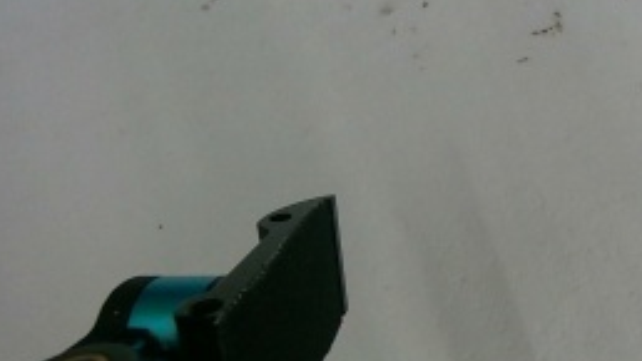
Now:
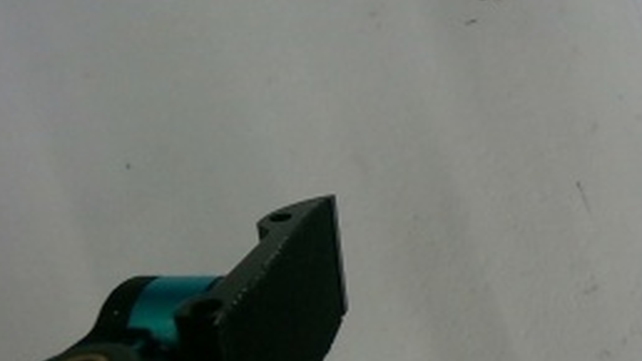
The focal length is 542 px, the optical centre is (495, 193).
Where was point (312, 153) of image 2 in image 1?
[350, 209]
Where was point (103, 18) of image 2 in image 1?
[141, 72]
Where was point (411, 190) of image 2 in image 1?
[458, 248]
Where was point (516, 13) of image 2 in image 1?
[573, 48]
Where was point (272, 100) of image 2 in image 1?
[309, 153]
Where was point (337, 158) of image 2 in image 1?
[377, 214]
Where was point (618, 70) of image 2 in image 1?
out of view
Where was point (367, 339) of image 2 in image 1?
out of view
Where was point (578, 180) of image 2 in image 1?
out of view
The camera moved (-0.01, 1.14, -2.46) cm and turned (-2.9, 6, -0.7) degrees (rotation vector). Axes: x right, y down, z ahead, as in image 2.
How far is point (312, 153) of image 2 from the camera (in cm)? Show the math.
Match in image 1: (350, 209)
Lens distortion: small
Without the rotation = (350, 209) rotated by (2.9, -6, 0.7) degrees = (287, 179)
Disparity in y = 179 − 153 = 26 px
Pixels from centre = 179 − 193 = -14 px
Depth = (focal length × move down − pixels from centre × move ahead) ÷ disparity = (542 × 1.14 − (-14) × (-2.46)) ÷ 26 = (617.88 − 34.44) ÷ 26 = 583.44 ÷ 26 = 22.4 cm
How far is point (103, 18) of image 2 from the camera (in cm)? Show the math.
Match in image 1: (141, 72)
Lens distortion: small
Without the rotation = (141, 72) rotated by (2.9, -6, 0.7) degrees = (50, 27)
Disparity in x = 50 − 103 = -53 px
Pixels from centre = 50 − 495 = -445 px
Depth = (focal length × move right − pixels from centre × move ahead) ÷ disparity = (542 × (-0.01) − (-445) × (-2.46)) ÷ (-53) = (-5.42 − 1094.7) ÷ (-53) = -1100.12 ÷ (-53) = 20.8 cm
